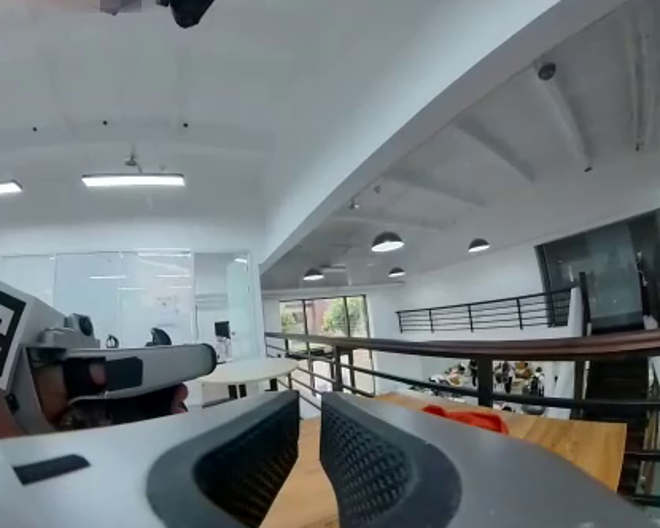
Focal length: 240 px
<question>For the spot at pixel x=341, y=198 and the spot at pixel x=347, y=175, which is farther from the camera? Format: JSON</question>
<answer>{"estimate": "spot at pixel x=341, y=198"}</answer>
<question>Is the spot at pixel x=217, y=151 or the spot at pixel x=520, y=312 the nearer one? Format: JSON</question>
<answer>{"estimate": "spot at pixel x=217, y=151"}</answer>
<question>How far back from the lens is the spot at pixel x=377, y=99, in meters? Format: JSON</question>
<answer>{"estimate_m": 1.43}</answer>
<question>I need to know: is the spot at pixel x=169, y=237 nearer the camera than the spot at pixel x=490, y=209 is? Format: JSON</question>
<answer>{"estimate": true}</answer>
